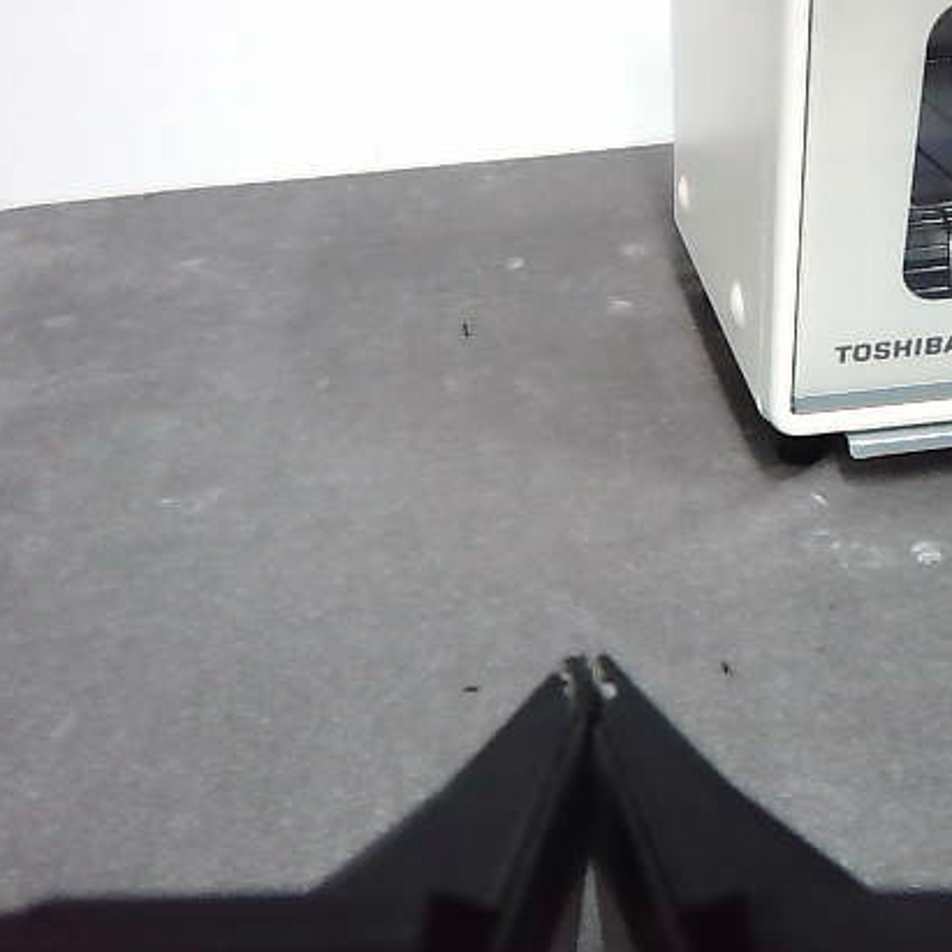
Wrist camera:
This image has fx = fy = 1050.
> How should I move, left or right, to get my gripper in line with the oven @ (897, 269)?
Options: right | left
right
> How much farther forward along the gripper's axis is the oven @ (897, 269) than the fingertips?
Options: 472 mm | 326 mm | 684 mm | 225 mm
225 mm
